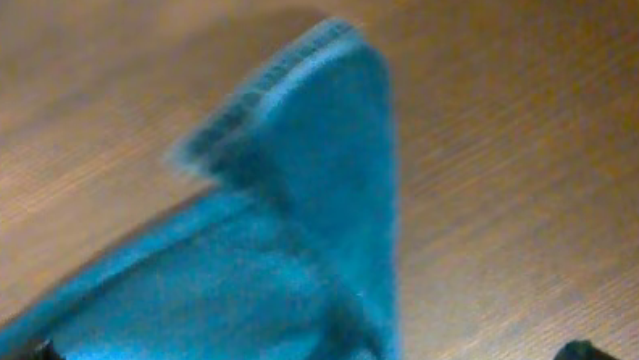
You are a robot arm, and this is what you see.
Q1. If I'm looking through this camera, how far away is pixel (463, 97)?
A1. Approximately 0.290m.

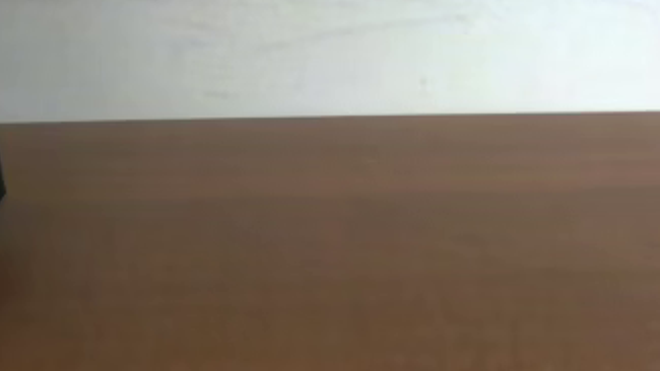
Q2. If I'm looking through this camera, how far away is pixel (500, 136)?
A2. Approximately 0.594m.

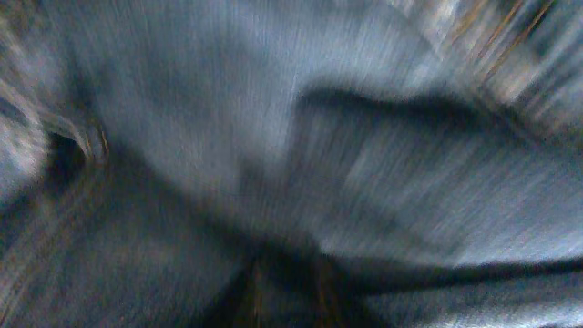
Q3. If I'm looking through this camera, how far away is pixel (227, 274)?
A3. Approximately 0.114m.

